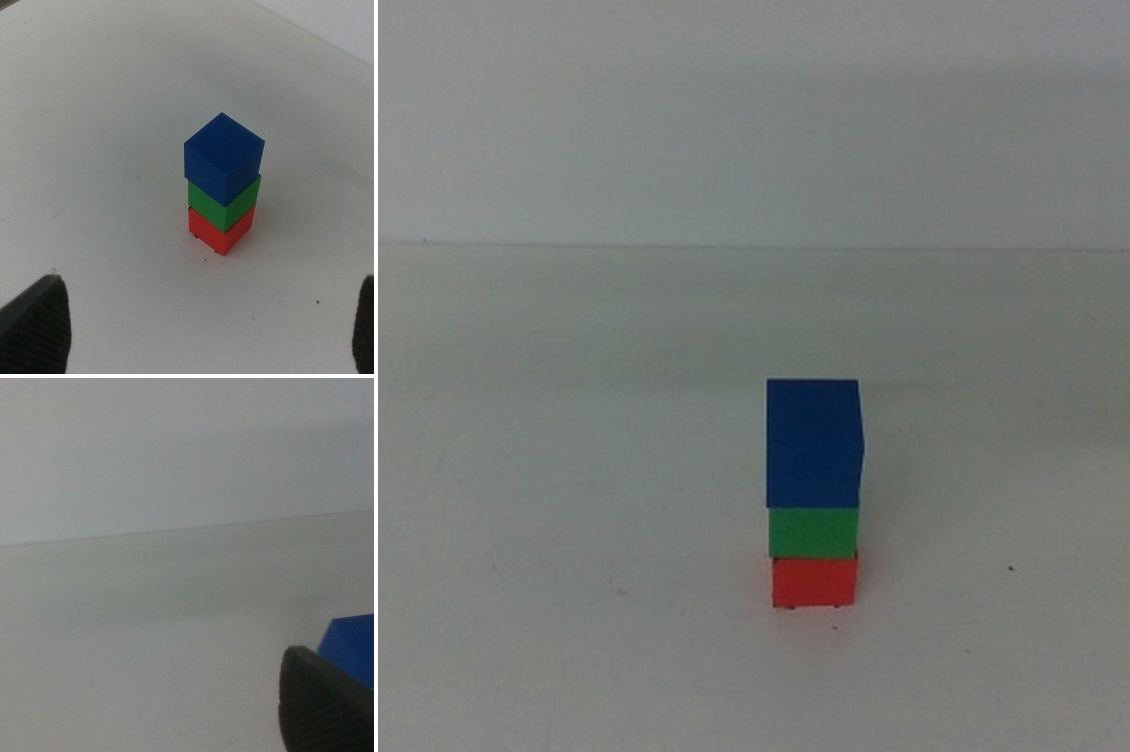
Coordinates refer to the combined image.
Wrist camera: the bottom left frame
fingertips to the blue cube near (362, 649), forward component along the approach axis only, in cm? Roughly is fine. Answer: Something like 27 centimeters.
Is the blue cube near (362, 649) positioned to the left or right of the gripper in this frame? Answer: Right!
